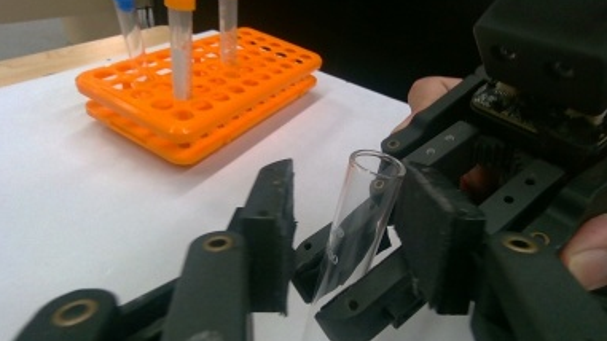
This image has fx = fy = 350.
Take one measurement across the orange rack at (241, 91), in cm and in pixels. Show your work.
Physical size ~ 23.3 cm
Edges: (108, 126), (317, 67)
Apparent size = sqrt((317 - 108)**2 + (126 - 67)**2) = 217 px
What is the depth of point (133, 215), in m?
0.251
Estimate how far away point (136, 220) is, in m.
0.248
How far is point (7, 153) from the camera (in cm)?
27.4
